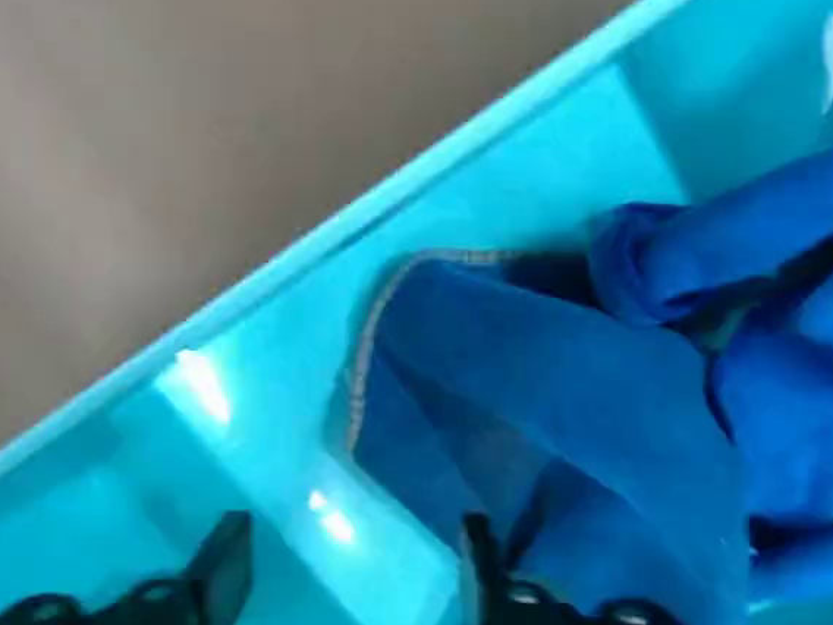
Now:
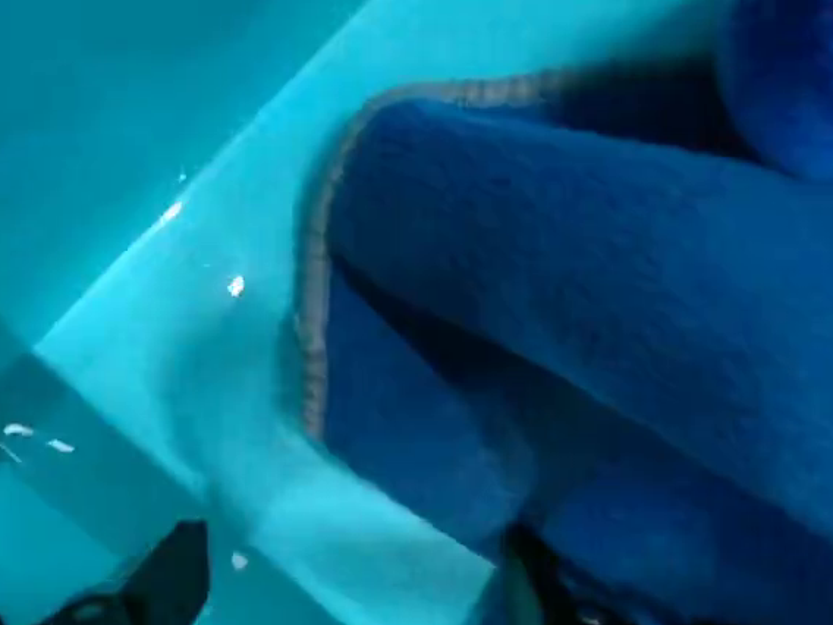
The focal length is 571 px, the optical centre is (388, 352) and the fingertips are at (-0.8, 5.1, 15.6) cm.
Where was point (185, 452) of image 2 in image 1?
[247, 461]
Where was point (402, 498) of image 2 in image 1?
[400, 495]
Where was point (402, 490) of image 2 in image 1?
[401, 490]
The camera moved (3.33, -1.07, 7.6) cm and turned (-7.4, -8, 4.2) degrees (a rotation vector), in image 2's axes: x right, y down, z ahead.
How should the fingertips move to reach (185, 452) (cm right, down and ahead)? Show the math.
In image 1: (247, 461)
Lens distortion: small
With the camera's turn undone = (247, 461) rotated by (7.4, 8, -4.2) degrees = (336, 391)
Parallax in x = 336 − 185 = 151 px
Pixels from centre = 336 − 388 = -52 px
Depth = (focal length × move right − pixels from centre × move ahead) / parallax = (571 × 3.33 − (-52) × 7.6) / 151 = (1901.43 − (-395.2)) / 151 = 2296.63 / 151 = 15.2 cm
Right of the camera = (x − centre x) × depth / focal length = (185 − 388) × 15.2 / 571 = -5.4 cm
Down from the camera = (y − centre y) × depth / focal length = (452 − 352) × 15.2 / 571 = 2.7 cm
From the fingertips = (right, down, depth) − fingertips = (-5.4, 2.7, 15.2) − (-0.8, 5.1, 15.6) = (-4.6, -2.4, -0.4) cm
If I closed now, would that point be between the fingertips? no
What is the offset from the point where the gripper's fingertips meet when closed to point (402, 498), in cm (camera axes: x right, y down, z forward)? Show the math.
In image 1: (400, 495)
Lens distortion: small
With the camera's turn undone = (400, 495) rotated by (7.4, 8, -4.2) degrees = (487, 416)
Parallax in x = 487 − 402 = 85 px
Pixels from centre = 487 − 388 = 99 px
Depth = (focal length × move right − pixels from centre × move ahead) / parallax = (571 × 3.33 − 99 × 7.6) / 85 = (1901.43 − 752.4) / 85 = 1149.03 / 85 = 13.5 cm
Right of the camera = (x − centre x) × depth / focal length = (402 − 388) × 13.5 / 571 = 0.3 cm
Down from the camera = (y − centre y) × depth / focal length = (498 − 352) × 13.5 / 571 = 3.5 cm
From the fingertips = (right, down, depth) − fingertips = (0.3, 3.5, 13.5) − (-0.8, 5.1, 15.6) = (1.1, -1.6, -2.1) cm
If I closed now, would that point be between the fingertips? no
